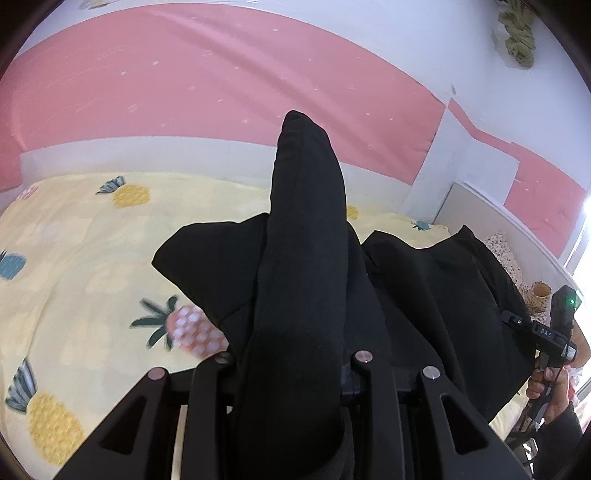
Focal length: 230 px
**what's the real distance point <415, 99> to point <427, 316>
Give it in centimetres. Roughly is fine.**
About 91 centimetres

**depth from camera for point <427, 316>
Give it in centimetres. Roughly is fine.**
About 14 centimetres

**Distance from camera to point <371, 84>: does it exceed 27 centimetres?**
Yep

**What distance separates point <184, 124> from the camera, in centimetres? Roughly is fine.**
About 52 centimetres

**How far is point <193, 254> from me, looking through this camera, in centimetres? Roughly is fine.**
About 12 centimetres

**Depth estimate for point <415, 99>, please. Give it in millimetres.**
About 641 millimetres

